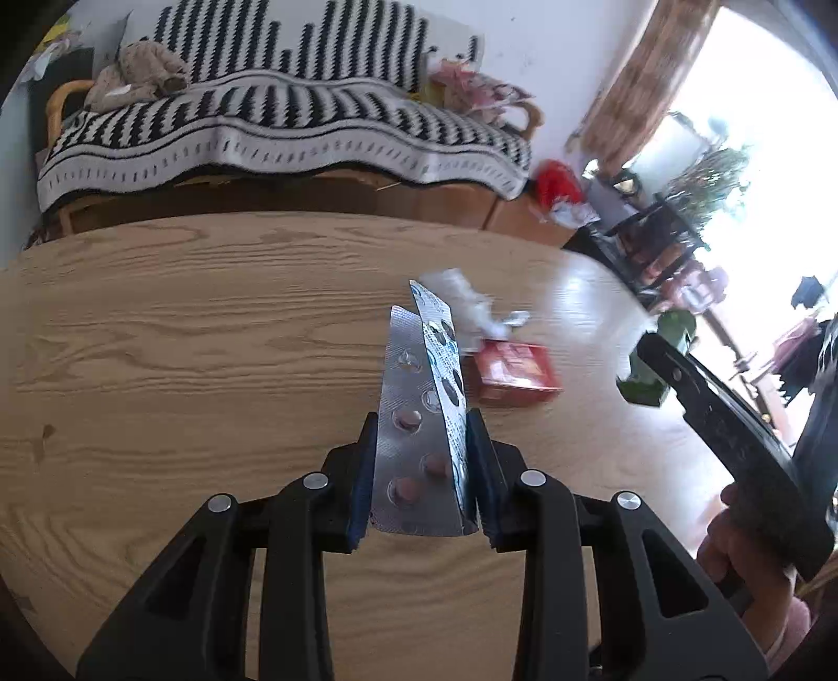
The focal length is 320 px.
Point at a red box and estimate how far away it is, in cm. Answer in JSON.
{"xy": [516, 372], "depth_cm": 27.8}
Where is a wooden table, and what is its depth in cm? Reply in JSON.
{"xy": [184, 341], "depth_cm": 21.5}
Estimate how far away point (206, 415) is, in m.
0.190
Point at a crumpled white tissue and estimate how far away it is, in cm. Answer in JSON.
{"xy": [472, 304], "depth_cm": 29.1}
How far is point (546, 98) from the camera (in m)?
1.534
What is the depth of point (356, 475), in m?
0.079
